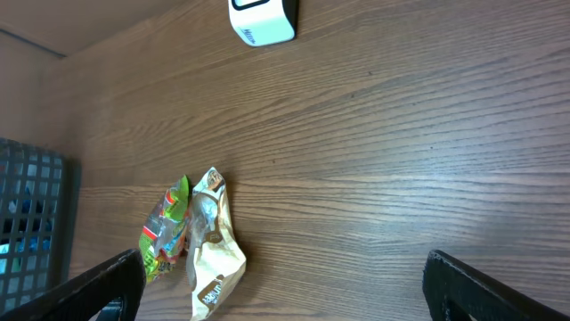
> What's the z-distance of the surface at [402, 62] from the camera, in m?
0.352 metres
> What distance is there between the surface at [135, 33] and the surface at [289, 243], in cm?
60.0 centimetres
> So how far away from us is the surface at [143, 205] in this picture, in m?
0.540 metres
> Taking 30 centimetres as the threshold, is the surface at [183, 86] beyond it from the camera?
Yes
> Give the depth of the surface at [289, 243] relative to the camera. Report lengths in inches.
15.1 inches
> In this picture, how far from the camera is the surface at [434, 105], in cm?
32.6 centimetres
